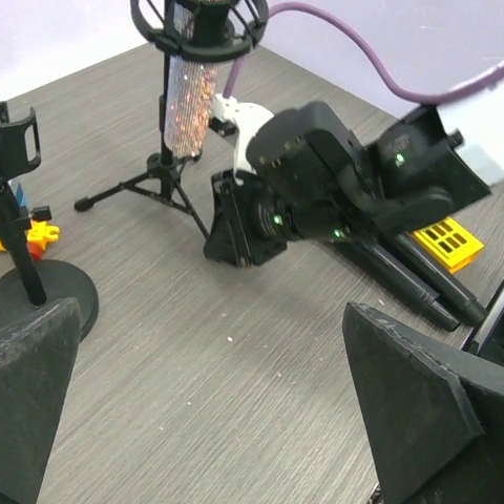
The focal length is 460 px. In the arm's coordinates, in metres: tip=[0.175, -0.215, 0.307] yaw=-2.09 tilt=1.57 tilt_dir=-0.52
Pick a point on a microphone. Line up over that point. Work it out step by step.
Microphone: pixel (201, 42)
Where the gripper would land: (181, 502)
Gap right in the picture ≈ -0.007 m (measured in the arm's xy plane; from this camera angle, the point appears right of the landing spot)
Gap up in the picture ≈ 0.238 m
Picture right, in the arm's axes = (cos(yaw), sin(yaw)) = (cos(-2.09), sin(-2.09)) = (-0.496, -0.868)
Picture up, in the arm's axes = (-sin(yaw), cos(yaw)) = (0.868, -0.496)
Move = gap right × picture right + gap up × picture up = -0.007 × (-0.496, -0.868) + 0.238 × (0.868, -0.496) = (0.210, -0.112) m
Goal = tip + move = (0.175, -0.215) + (0.210, -0.112) = (0.385, -0.327) m
Length of the move = √(0.210² + (-0.112)²) = 0.238 m
Lined up before moving (within 0.02 m)? 0.238 ≥ 0.02, so no
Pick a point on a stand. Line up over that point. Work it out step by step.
Stand: pixel (46, 286)
Where the gripper would land: (181, 502)
Gap right in the picture ≈ -0.149 m
Gap up in the picture ≈ 0.192 m
Picture right, in the arm's axes = (cos(yaw), sin(yaw)) = (cos(-2.09), sin(-2.09)) = (-0.496, -0.868)
Picture up, in the arm's axes = (-sin(yaw), cos(yaw)) = (0.868, -0.496)
Move = gap right × picture right + gap up × picture up = -0.149 × (-0.496, -0.868) + 0.192 × (0.868, -0.496) = (0.241, 0.034) m
Goal = tip + move = (0.175, -0.215) + (0.241, 0.034) = (0.416, -0.181) m
Length of the move = √(0.241² + 0.034²) = 0.243 m
Lined up before moving (within 0.02 m)? 0.243 ≥ 0.02, so no
